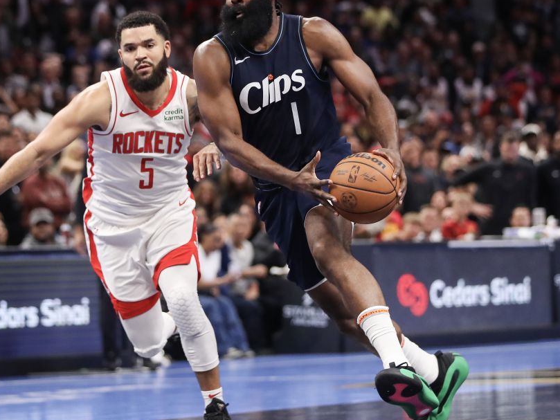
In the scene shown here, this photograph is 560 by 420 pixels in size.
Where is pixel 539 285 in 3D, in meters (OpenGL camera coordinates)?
(3.09, -0.90, -14.74)

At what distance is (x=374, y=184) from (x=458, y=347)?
8.29 m

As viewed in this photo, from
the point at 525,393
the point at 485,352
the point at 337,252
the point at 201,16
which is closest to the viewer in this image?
the point at 337,252

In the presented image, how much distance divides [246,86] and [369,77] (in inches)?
24.7

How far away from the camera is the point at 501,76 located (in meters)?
22.0

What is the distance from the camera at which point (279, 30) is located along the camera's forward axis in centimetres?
644

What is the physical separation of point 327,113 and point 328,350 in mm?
7345

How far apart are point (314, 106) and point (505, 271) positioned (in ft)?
27.5

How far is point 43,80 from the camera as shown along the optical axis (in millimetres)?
16122

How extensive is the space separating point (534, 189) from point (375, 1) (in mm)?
8186

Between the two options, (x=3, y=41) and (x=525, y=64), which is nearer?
(x=3, y=41)

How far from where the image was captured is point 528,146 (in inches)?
635

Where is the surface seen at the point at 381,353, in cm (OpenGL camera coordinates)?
(49, -69, -595)

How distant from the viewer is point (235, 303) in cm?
1362

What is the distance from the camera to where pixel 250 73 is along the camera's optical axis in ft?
20.8

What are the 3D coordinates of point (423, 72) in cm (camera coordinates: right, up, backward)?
(244, 233, -2105)

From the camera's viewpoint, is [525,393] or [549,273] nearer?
[525,393]

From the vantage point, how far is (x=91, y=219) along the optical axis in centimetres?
710

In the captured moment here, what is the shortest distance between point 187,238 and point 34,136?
671 cm

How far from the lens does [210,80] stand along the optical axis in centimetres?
629

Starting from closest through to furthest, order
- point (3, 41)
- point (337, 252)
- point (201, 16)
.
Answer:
point (337, 252) < point (3, 41) < point (201, 16)

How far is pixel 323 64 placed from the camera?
6.46 metres
